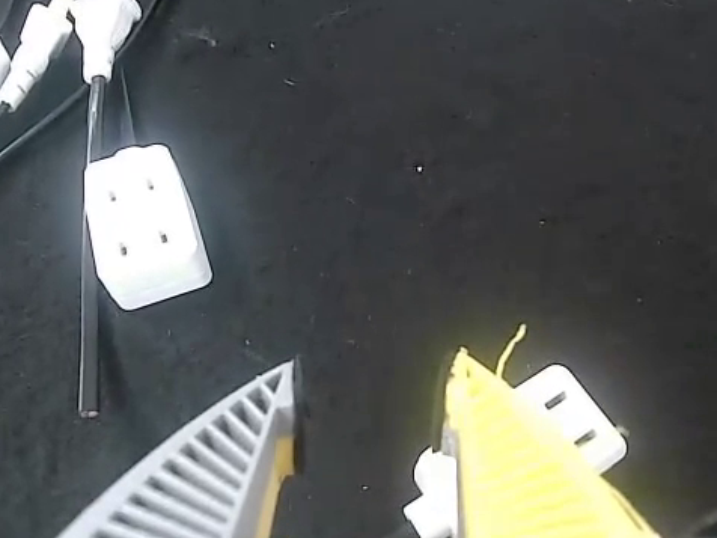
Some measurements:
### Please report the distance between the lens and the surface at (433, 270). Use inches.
9.1

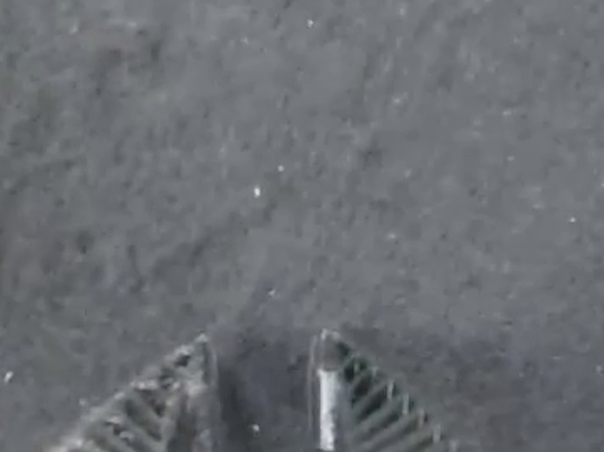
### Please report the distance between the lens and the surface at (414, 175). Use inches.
5.0

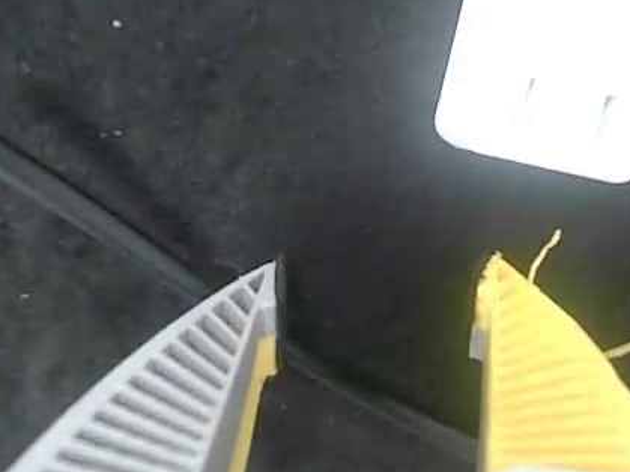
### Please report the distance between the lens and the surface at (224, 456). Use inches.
3.7

